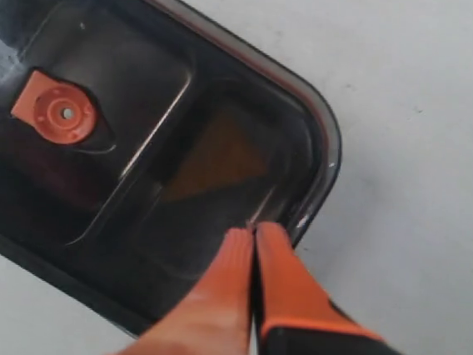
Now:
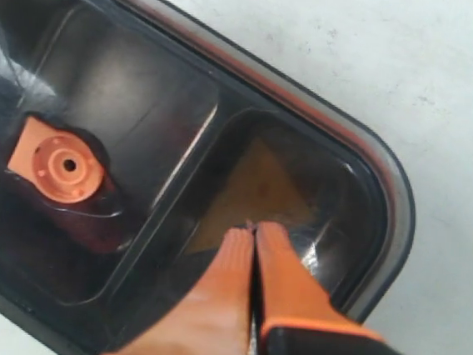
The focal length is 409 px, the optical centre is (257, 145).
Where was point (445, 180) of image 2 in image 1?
[364, 148]
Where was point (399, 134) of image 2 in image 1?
hidden
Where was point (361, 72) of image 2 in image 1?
[301, 63]
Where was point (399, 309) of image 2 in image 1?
[331, 253]
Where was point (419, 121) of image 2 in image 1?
[344, 102]
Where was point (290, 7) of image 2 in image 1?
[246, 11]
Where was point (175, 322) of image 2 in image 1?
on the gripper
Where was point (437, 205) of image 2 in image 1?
[358, 168]
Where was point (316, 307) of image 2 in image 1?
on the gripper
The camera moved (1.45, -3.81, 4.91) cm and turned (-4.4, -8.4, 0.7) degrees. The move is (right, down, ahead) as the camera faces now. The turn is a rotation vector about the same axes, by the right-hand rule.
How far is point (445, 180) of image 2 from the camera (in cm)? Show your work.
Match in image 1: (364, 148)
Lens distortion: small
Corrected for the turn = (364, 148) rotated by (4.4, 8.4, -0.7) degrees = (431, 114)
Disparity in y = 114 − 180 = -66 px
Pixels from centre = 114 − 145 = -31 px
Depth = (focal length × move down − pixels from centre × move ahead) ÷ disparity = (409 × (-3.81) − (-31) × 4.91) ÷ (-66) = (-1558.29 − (-152.21)) ÷ (-66) = -1406.08 ÷ (-66) = 21.3 cm
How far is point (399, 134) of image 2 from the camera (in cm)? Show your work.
Match in image 1: hidden, so can't triangulate
Depth ≈ 21.7 cm
